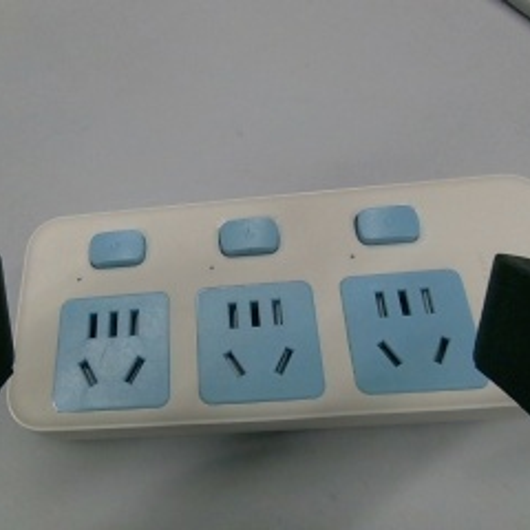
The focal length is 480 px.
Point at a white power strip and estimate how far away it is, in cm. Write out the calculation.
Pixel: (268, 314)
Edges: (283, 198), (299, 427)
Apparent size = √((299 - 283)² + (427 - 198)²) = 230 px
Physical size ≈ 7.0 cm
Depth = focal length · physical size / apparent size = 480 · 7.0 / 230 = 14.6 cm
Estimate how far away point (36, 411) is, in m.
0.136
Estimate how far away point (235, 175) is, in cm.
19.8
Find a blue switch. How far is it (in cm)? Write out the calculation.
Pixel: (118, 248)
Edges: (91, 249), (144, 249)
Apparent size = 144 - 91 = 53 px
Physical size ≈ 1.7 cm
Depth = focal length · physical size / apparent size = 480 · 1.7 / 53 = 15.4 cm
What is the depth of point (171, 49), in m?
0.233
